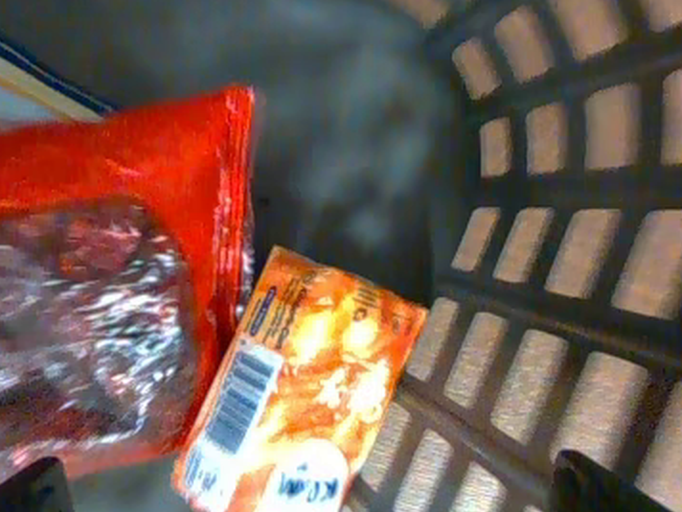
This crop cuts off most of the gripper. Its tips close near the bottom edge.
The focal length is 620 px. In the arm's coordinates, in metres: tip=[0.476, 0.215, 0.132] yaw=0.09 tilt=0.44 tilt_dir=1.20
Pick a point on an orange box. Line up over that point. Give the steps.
Orange box: pixel (315, 361)
Spot straight below the gripper: (257, 382)
Error right in the image ~ 0.015 m
Error up in the image ~ 0.005 m
Image right, in the arm's axes = (cos(yaw), sin(yaw)) = (cos(0.09), sin(0.09)) = (0.996, 0.090)
Image up, in the arm's axes = (-sin(yaw), cos(yaw)) = (-0.090, 0.996)
Move = error right * image right + error up * image up = 0.015 * (0.996, 0.090) + 0.005 * (-0.090, 0.996) = (0.014, 0.006) m
Goal = tip + move = (0.476, 0.215) + (0.014, 0.006) = (0.490, 0.221) m
Length of the move = sqrt(0.014**2 + 0.006**2) = 0.015 m
Already lined up (within 0.02 m)? 0.015 < 0.02, so yes
